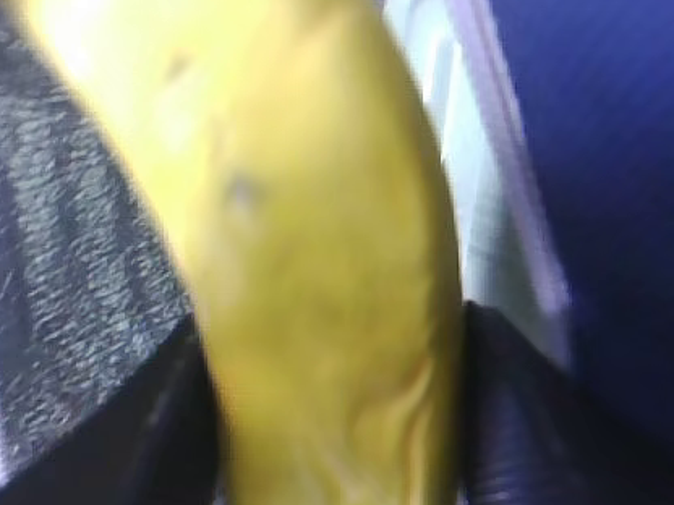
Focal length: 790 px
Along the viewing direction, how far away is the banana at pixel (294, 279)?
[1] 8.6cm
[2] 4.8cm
[1]
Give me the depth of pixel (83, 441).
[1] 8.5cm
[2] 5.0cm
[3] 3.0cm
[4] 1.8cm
[1]
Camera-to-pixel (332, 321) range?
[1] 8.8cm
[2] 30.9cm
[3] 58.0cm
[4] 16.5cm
[1]
